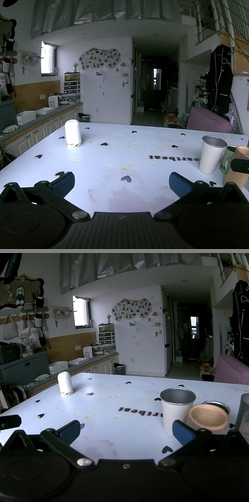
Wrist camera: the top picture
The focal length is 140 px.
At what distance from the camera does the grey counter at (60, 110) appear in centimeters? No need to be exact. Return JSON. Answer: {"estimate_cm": 224}
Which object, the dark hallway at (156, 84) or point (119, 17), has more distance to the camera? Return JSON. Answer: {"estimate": "dark hallway at (156, 84)"}
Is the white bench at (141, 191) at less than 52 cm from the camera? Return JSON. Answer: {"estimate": true}
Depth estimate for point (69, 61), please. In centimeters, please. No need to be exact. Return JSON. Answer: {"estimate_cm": 284}
